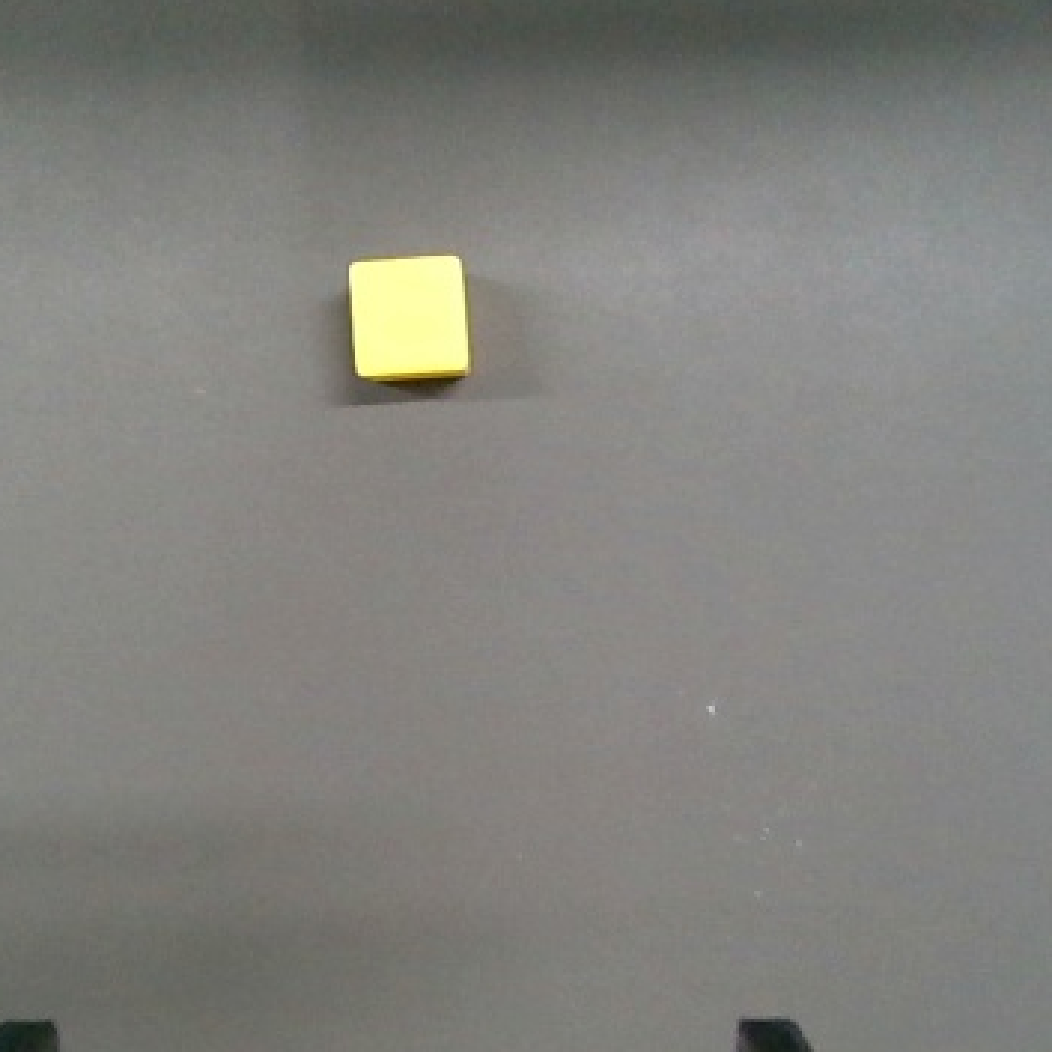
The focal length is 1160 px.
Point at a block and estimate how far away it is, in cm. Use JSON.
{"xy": [406, 299], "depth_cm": 50.9}
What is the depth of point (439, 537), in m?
0.571
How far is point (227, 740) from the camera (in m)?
0.592
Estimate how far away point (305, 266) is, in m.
0.552
